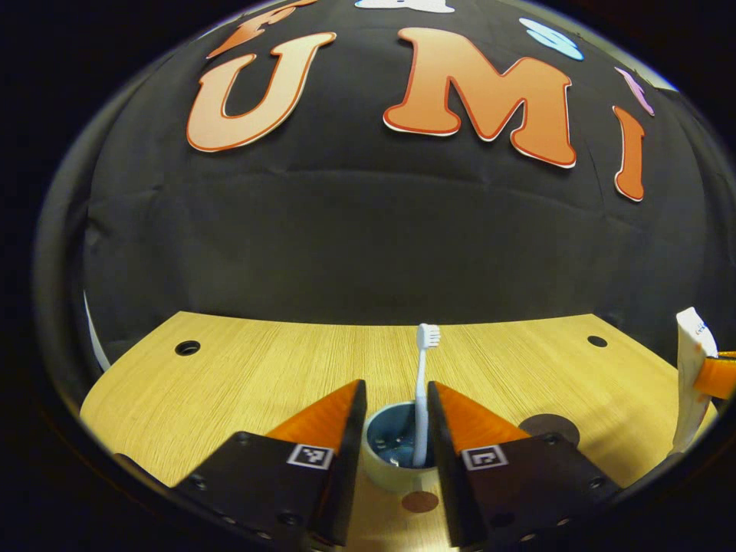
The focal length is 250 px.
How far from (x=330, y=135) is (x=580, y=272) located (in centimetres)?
61.9

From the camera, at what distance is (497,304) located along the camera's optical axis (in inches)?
17.86

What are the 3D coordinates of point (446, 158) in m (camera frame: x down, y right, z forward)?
(-0.224, 0.124, 0.349)

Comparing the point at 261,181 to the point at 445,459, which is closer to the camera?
the point at 445,459

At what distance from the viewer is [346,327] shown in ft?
1.52

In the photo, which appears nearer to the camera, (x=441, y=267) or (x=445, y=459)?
(x=445, y=459)

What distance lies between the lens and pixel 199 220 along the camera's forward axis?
396 millimetres

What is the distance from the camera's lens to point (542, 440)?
0.177 ft

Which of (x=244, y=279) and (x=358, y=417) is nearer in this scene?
(x=358, y=417)

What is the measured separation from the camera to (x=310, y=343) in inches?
15.85

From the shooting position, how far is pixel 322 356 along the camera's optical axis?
36.9cm

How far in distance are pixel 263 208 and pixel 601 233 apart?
0.73 meters

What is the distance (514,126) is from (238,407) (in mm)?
661

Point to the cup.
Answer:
(397,448)

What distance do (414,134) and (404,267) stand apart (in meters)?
0.27

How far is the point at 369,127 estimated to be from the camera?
1.097 feet

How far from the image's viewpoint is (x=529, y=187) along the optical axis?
35.8cm

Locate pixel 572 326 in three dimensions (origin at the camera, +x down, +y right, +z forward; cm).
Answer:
(13.4, 47.7, 41.9)
